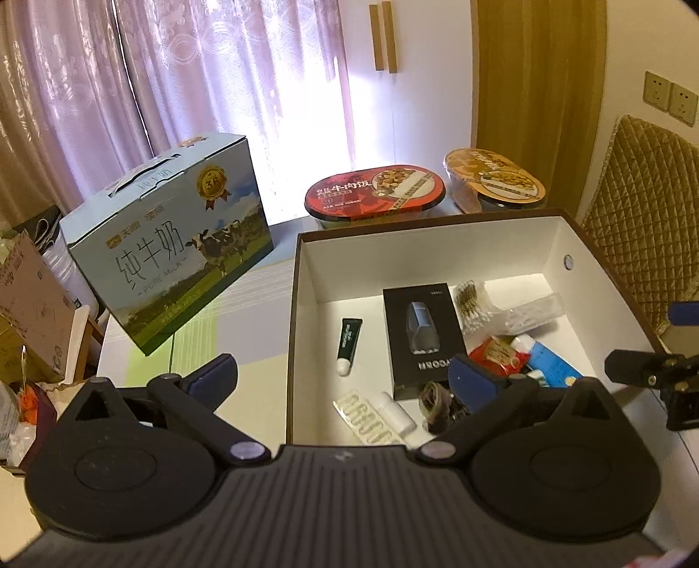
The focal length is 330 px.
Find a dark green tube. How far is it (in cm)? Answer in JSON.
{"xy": [350, 343], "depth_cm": 37.9}
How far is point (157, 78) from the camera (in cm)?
92.0
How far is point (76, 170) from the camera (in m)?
0.978
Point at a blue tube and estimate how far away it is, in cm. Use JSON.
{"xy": [553, 367], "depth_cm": 30.0}
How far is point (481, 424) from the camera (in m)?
0.068
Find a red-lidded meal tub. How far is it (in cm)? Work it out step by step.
Location: (376, 194)
Opposite edges: (304, 203), (443, 182)
Span in the image = sqrt((443 - 304)**2 + (203 - 182)**2) = 141 px
Real span ~ 21.2 cm
Distance from the camera = focal length * real span / span in the image = 330 * 21.2 / 141 = 49.6 cm
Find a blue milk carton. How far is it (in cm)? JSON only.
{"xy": [171, 236], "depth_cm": 36.8}
